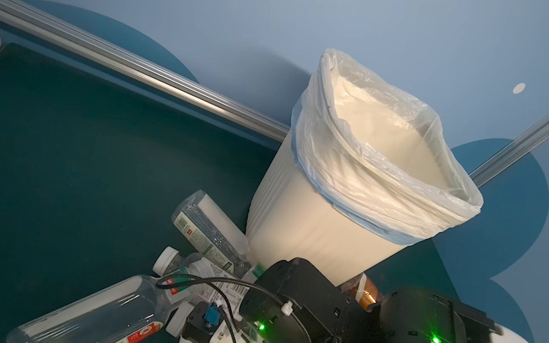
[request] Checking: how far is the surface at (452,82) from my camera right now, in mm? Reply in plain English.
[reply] Along the camera's viewing axis, the surface at (452,82) is 674mm out.
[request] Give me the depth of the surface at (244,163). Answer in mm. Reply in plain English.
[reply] The estimated depth of the surface at (244,163) from the camera is 647mm.
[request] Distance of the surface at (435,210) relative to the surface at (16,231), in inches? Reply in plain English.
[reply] The actual distance between the surface at (16,231) and the surface at (435,210) is close to 20.2in.
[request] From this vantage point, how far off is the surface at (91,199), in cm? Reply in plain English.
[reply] Along the camera's viewing axis, the surface at (91,199) is 42.4cm out.
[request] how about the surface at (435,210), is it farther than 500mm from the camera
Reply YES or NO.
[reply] NO
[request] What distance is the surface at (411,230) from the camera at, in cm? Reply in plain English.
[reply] The distance between the lens and the surface at (411,230) is 34.5cm.
